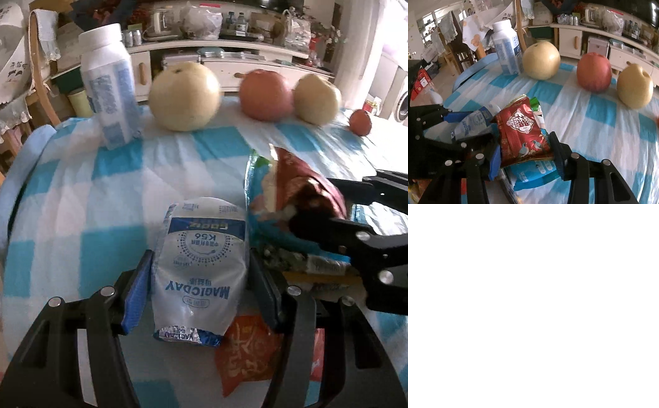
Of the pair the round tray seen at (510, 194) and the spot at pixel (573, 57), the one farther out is the spot at pixel (573, 57).
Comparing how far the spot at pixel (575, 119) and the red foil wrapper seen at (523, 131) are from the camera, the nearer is the red foil wrapper seen at (523, 131).
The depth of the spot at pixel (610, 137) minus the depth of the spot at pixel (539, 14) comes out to -894 millimetres.
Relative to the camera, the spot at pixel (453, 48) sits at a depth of 1069 millimetres.
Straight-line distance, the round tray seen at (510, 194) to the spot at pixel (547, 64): 206 millimetres.
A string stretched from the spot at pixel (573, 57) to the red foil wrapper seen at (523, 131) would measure 1206 millimetres.
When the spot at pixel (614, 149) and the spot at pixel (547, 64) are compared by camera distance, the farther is the spot at pixel (547, 64).
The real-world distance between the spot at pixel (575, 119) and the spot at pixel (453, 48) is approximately 1657 millimetres.
